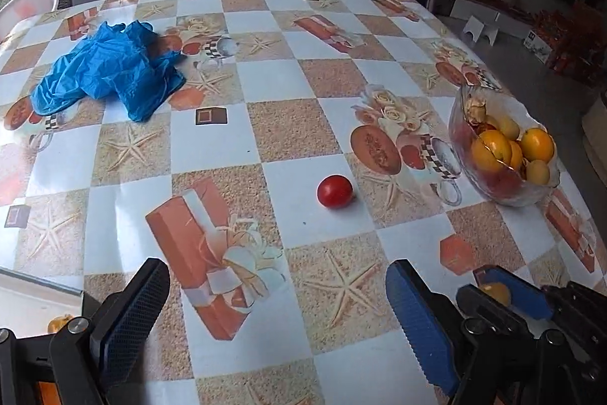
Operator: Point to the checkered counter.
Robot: (304,116)
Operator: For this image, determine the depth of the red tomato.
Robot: 19.5 cm
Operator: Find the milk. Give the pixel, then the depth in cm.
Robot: not in frame
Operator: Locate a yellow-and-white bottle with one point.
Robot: not visible
